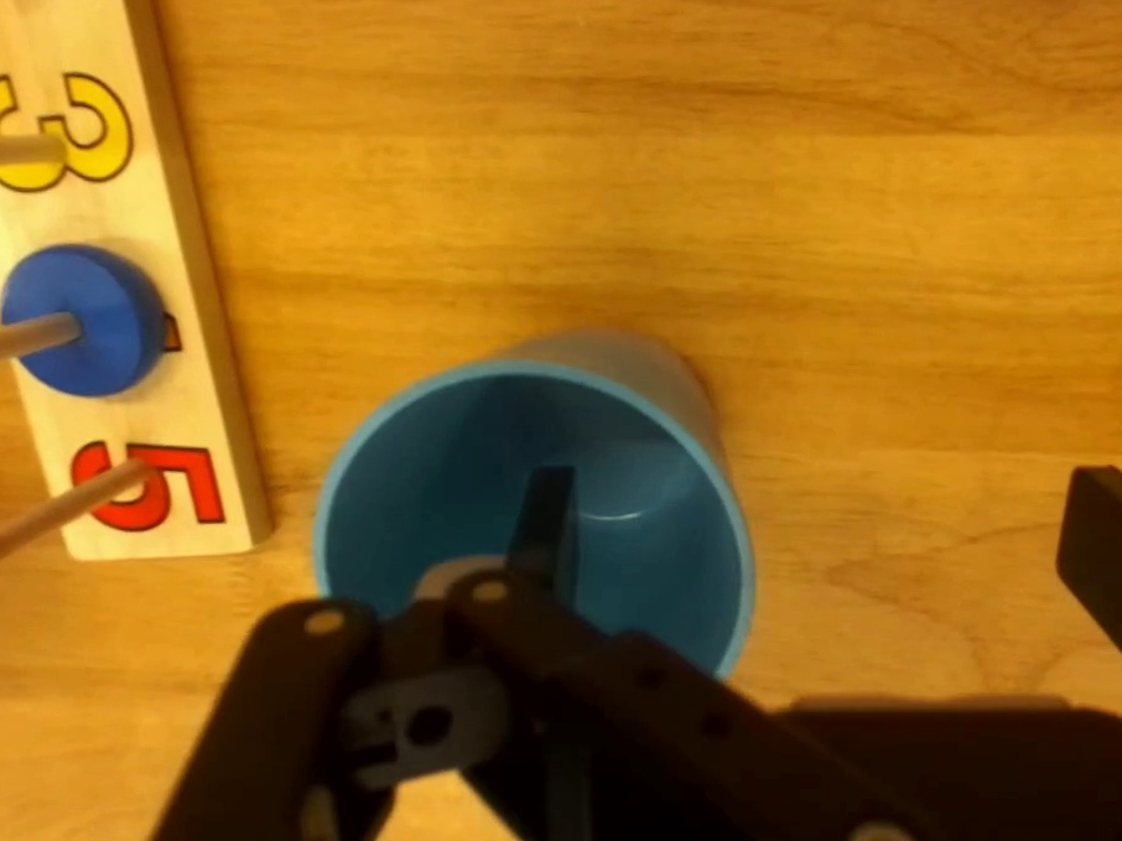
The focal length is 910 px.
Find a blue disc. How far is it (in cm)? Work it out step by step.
Pixel: (74, 279)
Edge pixels: (50, 247), (120, 392)
Size in pixels = √((120 - 50)² + (392 - 247)²) = 161 px
Physical size ≈ 3.7 cm
Distance from the camera = focal length × physical size / size in pixels = 910 × 3.7 / 161 = 20.9 cm
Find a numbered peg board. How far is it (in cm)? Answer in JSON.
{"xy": [42, 56], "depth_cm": 21.3}
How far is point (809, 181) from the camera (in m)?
0.211
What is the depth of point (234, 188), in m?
0.226
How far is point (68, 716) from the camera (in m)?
0.281
